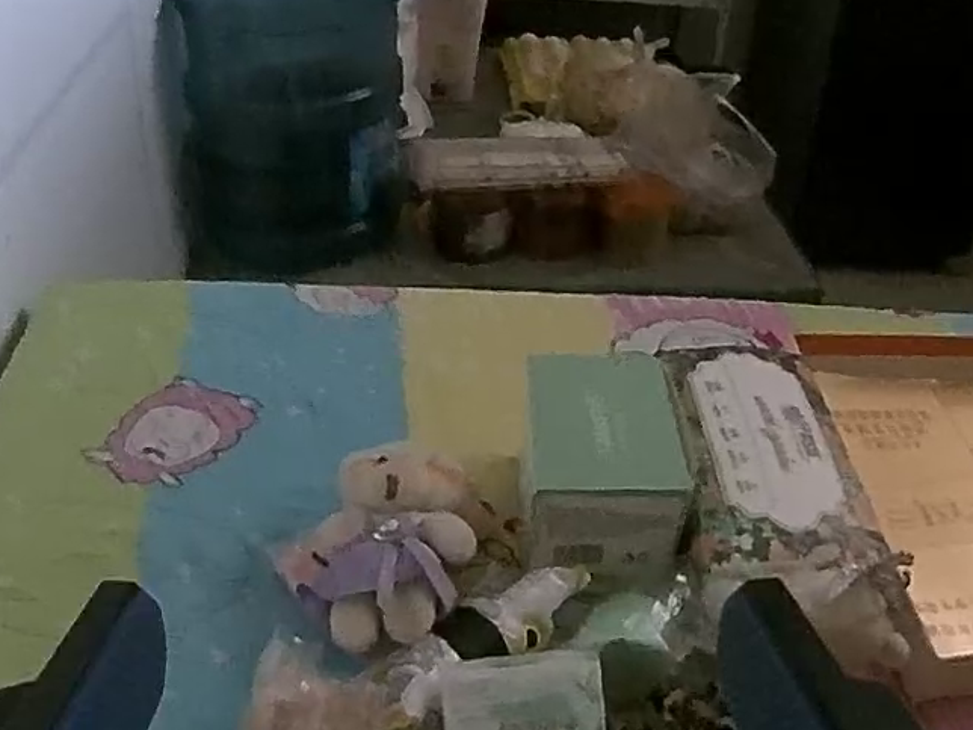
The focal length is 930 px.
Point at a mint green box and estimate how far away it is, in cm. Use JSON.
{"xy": [602, 454], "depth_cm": 37.2}
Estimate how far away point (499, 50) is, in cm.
174.7
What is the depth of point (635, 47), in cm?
133.5
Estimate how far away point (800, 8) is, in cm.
192.7
